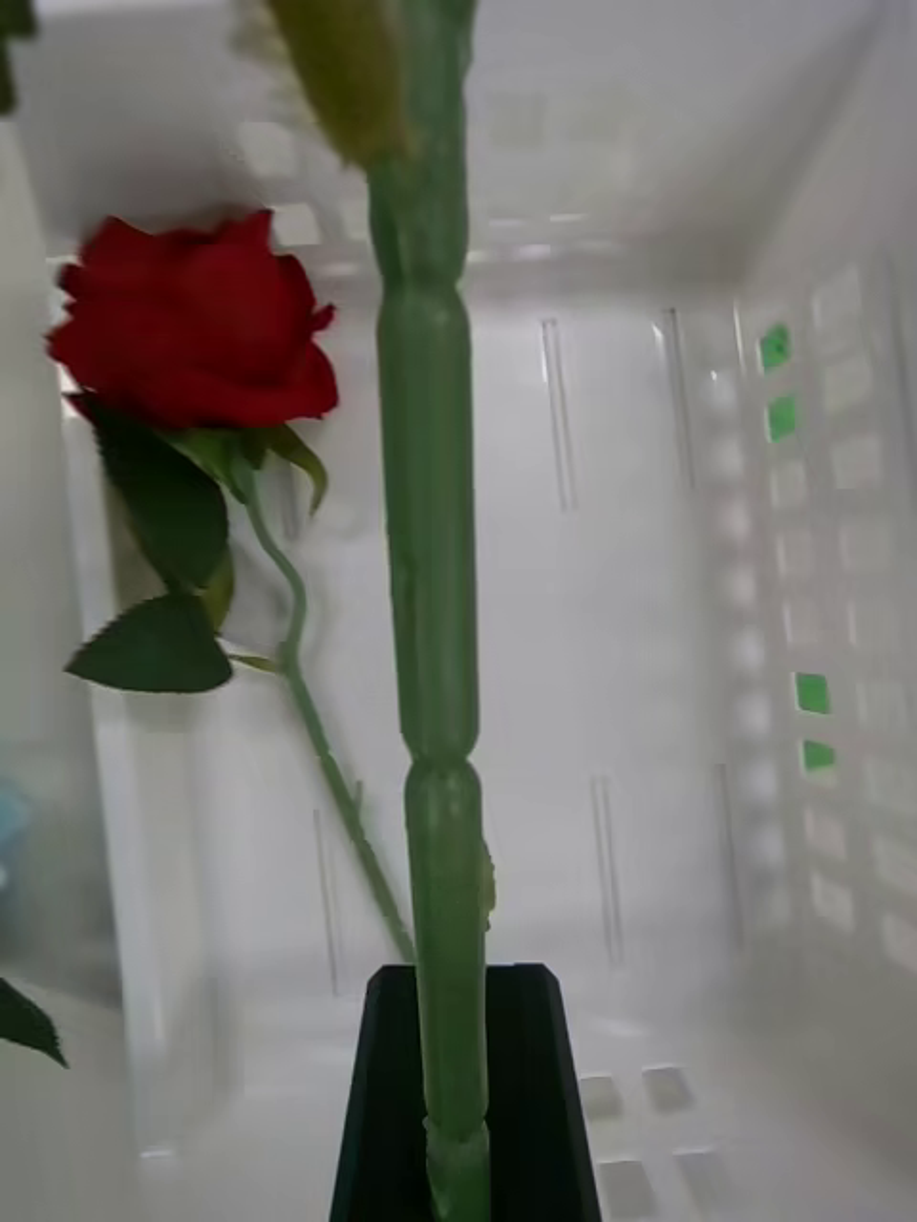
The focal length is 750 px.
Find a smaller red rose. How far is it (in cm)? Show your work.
Pixel: (180, 329)
Opposite edges: (57, 329), (333, 315)
Size in pixels = √((333 - 57)² + (329 - 315)²) = 276 px
Actual size ≈ 8.3 cm
Depth = focal length · actual size / size in pixels = 750 · 8.3 / 276 = 22.6 cm
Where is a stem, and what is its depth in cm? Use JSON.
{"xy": [287, 659], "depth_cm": 27.8}
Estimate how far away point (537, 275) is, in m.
0.289
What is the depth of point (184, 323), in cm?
21.5
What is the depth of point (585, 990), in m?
0.285
